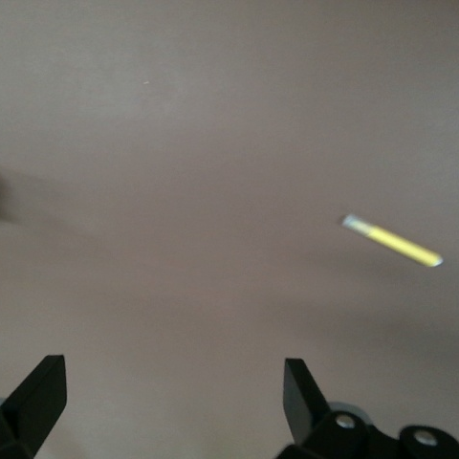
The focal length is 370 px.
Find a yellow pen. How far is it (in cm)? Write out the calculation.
Position in the image: (376, 233)
Edge pixels: (343, 219), (440, 263)
Apparent span = sqrt((440 - 343)^2 + (263 - 219)^2) = 107 px
Real span: about 13.7 cm
Depth = focal length * real span / apparent span = 370 * 13.7 / 107 = 47.4 cm
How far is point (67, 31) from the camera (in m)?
0.508
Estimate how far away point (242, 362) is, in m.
0.562
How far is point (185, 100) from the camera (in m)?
0.499
